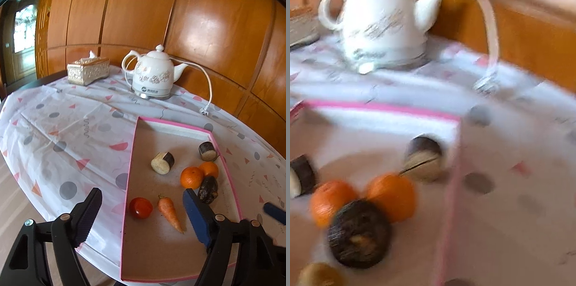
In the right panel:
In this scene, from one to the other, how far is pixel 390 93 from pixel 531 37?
0.886 ft

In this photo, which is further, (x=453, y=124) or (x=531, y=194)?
(x=453, y=124)

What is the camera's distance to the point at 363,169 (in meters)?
0.263

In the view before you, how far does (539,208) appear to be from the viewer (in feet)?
0.858

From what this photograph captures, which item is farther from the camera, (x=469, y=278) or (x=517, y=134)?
(x=517, y=134)

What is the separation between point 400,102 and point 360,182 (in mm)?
156

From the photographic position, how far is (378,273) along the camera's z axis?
17.8cm

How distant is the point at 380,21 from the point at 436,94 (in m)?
0.167

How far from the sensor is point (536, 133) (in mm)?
346

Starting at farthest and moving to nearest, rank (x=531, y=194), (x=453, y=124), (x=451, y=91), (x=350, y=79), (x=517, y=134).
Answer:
(x=350, y=79)
(x=451, y=91)
(x=517, y=134)
(x=453, y=124)
(x=531, y=194)

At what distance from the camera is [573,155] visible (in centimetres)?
33.4

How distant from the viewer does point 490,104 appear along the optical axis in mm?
362

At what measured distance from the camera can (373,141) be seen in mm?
301

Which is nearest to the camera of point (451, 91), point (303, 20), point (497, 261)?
point (497, 261)

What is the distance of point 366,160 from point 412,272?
0.128m

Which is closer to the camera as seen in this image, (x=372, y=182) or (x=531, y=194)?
(x=372, y=182)

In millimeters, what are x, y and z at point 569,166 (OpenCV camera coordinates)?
(170, 19, 327)

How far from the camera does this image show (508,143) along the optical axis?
0.337m

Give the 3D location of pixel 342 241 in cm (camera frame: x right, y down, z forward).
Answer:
(-5.6, 6.1, 16.4)

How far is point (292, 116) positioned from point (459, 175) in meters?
0.194

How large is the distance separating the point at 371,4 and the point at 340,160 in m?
0.292

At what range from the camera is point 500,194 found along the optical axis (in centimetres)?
26.4

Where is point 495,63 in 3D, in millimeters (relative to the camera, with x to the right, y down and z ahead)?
(92, -120, 404)
